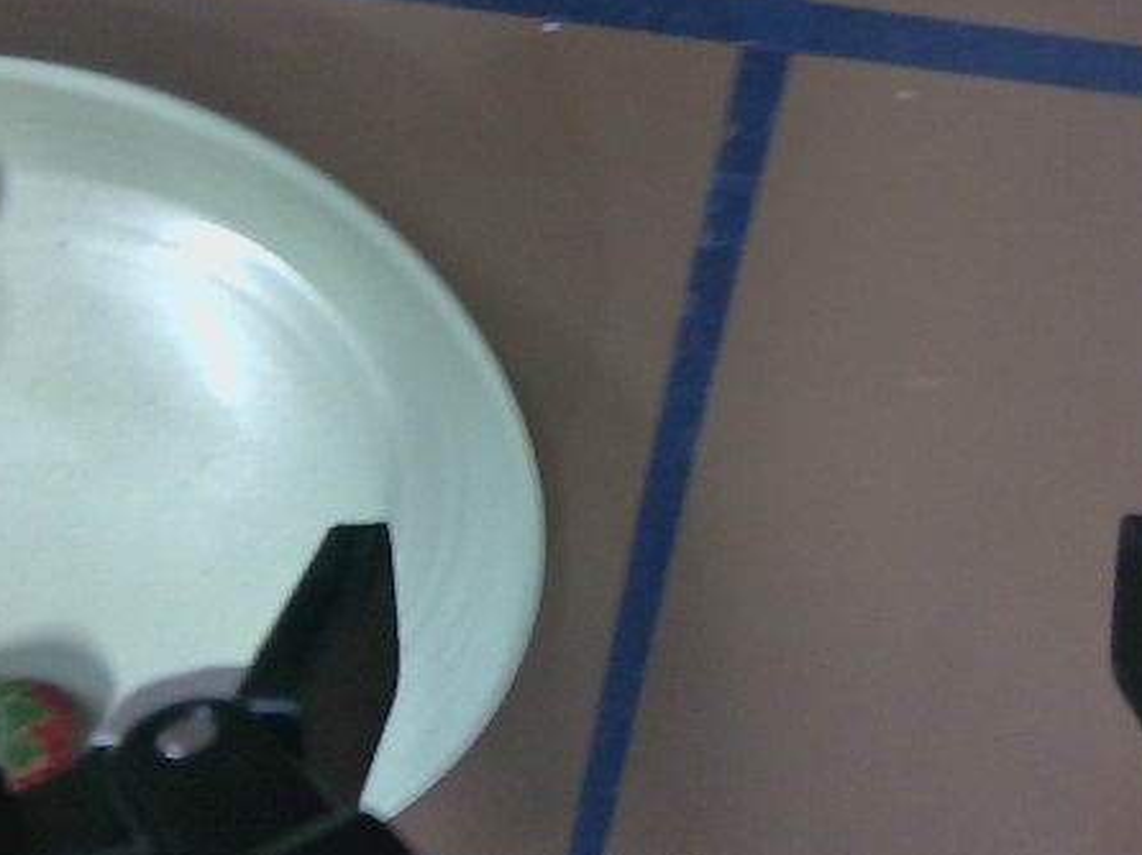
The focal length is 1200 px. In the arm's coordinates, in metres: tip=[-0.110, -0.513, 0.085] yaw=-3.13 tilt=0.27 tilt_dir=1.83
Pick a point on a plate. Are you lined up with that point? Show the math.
Plate: pixel (175, 362)
Going straight down, the gripper lands at: (700, 247)
Offset right in the image ≈ -0.103 m
Offset up in the image ≈ -0.015 m
Image right, in the arm's axes = (cos(yaw), sin(yaw)) = (cos(-3.13), sin(-3.13)) = (-1.000, -0.012)
Image up, in the arm's axes = (-sin(yaw), cos(yaw)) = (0.012, -1.000)
Move = offset right * image right + offset up * image up = -0.103 * (-1.000, -0.012) + (-0.015) * (0.012, -1.000) = (0.103, 0.016) m
Goal = tip + move = (-0.110, -0.513) + (0.103, 0.016) = (-0.007, -0.497) m
Distance to move = sqrt(0.103^2 + 0.016^2) = 0.104 m
Lined up (within 0.02 m)? 0.104 >= 0.02, so no
